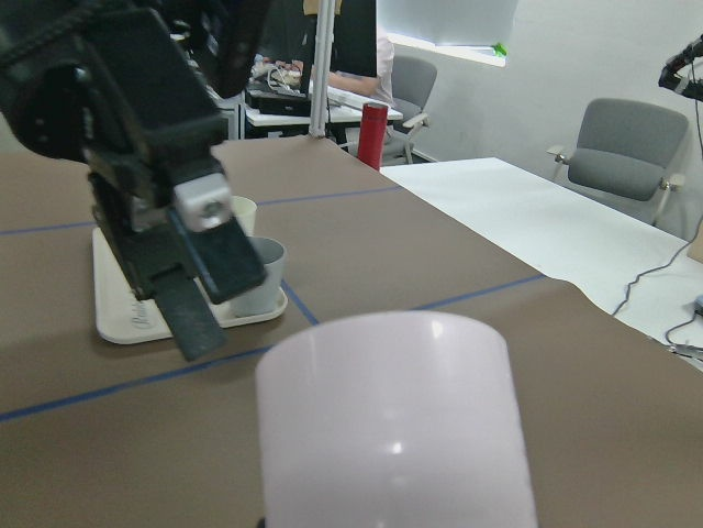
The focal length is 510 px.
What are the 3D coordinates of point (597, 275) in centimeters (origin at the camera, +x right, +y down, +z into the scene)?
(50.9, 2.8, 105.8)

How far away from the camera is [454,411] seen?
0.113 metres

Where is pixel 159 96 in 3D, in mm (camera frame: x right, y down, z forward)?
(-63, -54, 165)

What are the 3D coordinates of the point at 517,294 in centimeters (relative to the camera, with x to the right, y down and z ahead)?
(24.3, 4.7, 74.8)

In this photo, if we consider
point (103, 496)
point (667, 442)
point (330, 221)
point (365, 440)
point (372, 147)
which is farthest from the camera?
point (372, 147)

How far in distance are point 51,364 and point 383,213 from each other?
0.609 m

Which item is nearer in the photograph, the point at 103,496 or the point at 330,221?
the point at 103,496

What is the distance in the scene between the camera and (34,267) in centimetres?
67.9

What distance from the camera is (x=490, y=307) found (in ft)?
2.330

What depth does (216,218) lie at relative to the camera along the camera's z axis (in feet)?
0.629

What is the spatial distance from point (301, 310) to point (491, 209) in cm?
81.5

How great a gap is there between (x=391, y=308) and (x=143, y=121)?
54.3 cm

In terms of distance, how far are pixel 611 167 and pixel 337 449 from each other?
2.636 metres

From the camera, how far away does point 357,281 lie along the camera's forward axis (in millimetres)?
737

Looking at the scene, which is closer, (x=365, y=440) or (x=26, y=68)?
(x=365, y=440)

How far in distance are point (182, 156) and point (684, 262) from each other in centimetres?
127.9

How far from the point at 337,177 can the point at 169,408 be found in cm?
72.1

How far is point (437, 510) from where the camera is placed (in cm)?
10.6

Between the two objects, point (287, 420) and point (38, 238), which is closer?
point (287, 420)

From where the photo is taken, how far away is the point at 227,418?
1.596ft

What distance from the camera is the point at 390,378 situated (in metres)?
0.111

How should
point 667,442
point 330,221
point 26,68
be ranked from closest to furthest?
point 26,68 → point 667,442 → point 330,221

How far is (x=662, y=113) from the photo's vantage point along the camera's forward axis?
227.7 centimetres
